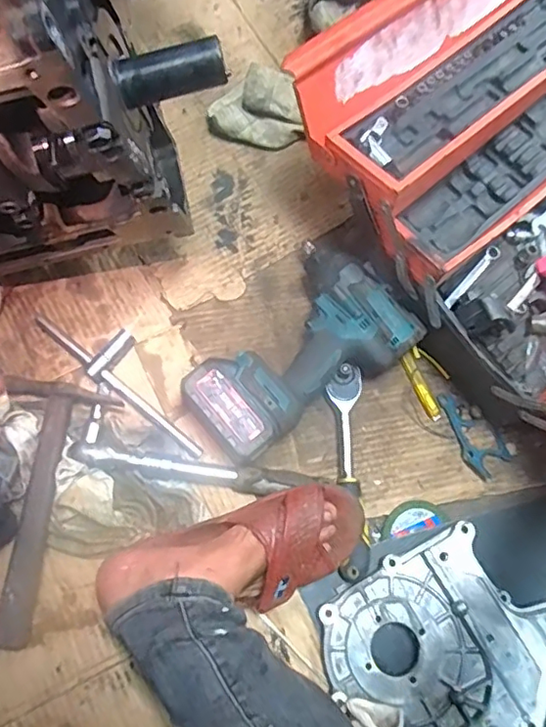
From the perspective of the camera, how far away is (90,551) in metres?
0.602

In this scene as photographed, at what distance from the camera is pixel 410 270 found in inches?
24.39

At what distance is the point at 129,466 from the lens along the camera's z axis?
2.028 feet

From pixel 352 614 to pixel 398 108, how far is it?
0.535m

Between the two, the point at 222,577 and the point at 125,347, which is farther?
the point at 125,347

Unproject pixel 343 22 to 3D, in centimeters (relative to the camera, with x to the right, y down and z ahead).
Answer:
(7.1, -34.1, 57.0)

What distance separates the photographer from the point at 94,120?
1.216 feet

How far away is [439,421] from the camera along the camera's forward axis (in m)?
0.698

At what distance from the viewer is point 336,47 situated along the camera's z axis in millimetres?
568

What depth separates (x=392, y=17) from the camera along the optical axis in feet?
1.931

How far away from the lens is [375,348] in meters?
0.654

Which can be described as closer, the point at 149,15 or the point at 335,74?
the point at 335,74

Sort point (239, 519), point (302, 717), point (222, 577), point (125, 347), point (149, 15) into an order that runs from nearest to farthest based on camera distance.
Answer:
point (302, 717) < point (222, 577) < point (239, 519) < point (125, 347) < point (149, 15)

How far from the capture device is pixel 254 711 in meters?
0.436

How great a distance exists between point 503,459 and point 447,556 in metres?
0.152

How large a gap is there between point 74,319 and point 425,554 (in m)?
0.484

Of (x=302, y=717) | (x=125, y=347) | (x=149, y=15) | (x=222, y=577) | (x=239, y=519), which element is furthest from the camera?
(x=149, y=15)

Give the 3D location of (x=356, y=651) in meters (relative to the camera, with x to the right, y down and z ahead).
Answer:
(0.086, 0.298, 0.589)

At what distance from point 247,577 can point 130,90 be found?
0.430 m

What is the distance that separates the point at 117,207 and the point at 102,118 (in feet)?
0.591

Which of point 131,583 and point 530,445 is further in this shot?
point 530,445

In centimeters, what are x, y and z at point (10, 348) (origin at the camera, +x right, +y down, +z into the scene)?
(-30.2, -1.7, 65.6)

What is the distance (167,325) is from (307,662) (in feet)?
1.318
